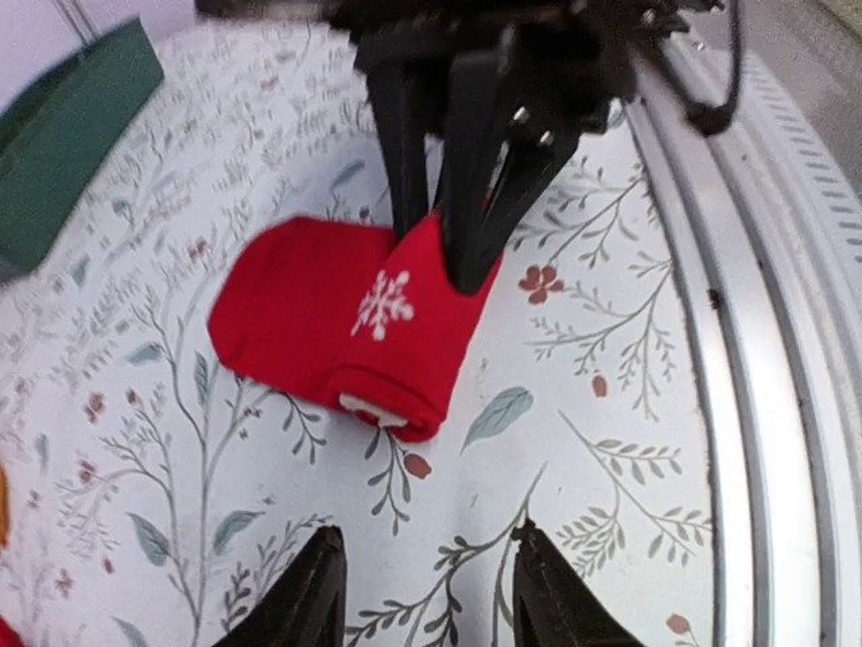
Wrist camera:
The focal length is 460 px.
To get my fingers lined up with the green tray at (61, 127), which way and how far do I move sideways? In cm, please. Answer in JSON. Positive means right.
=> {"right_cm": -30.7}
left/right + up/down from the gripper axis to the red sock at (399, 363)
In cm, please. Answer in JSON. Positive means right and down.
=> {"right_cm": -0.8, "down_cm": -1.9}
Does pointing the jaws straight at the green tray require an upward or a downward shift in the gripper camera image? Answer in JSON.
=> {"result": "up"}
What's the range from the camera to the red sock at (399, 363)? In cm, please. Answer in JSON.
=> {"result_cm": 13.0}
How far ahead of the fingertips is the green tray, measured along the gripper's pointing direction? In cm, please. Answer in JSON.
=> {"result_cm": 25.5}
